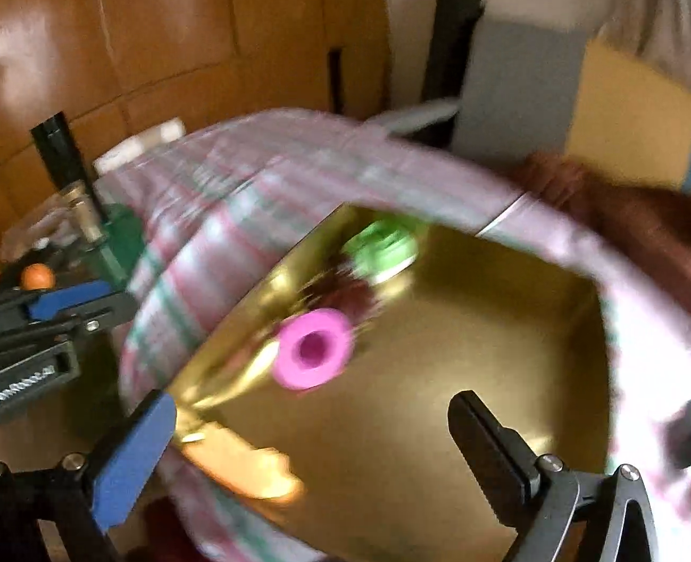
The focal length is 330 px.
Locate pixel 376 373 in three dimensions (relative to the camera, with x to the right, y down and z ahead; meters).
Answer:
(0.025, 0.071, 0.245)

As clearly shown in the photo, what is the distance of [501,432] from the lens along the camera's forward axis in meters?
0.082

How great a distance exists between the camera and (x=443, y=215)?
401 mm

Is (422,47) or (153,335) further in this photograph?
(422,47)

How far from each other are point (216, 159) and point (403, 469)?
59.7 cm

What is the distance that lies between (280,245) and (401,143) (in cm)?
36.7

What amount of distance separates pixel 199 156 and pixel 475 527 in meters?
0.721

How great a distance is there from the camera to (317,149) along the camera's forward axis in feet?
1.878

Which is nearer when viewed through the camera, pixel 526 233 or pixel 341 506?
pixel 341 506

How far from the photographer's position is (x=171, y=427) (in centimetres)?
9.4

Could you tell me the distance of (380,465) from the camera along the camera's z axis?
193mm

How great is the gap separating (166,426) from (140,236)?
39.1 centimetres

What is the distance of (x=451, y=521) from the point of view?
0.161 metres

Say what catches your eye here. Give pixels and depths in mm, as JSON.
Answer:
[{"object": "tray", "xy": [421, 456], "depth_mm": 197}]

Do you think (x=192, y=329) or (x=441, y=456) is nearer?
(x=441, y=456)

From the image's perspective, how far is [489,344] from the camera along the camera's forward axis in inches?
10.25

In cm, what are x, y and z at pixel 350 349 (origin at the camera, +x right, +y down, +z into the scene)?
(0.4, 5.5, 26.1)

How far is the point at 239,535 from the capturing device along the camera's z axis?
155 mm
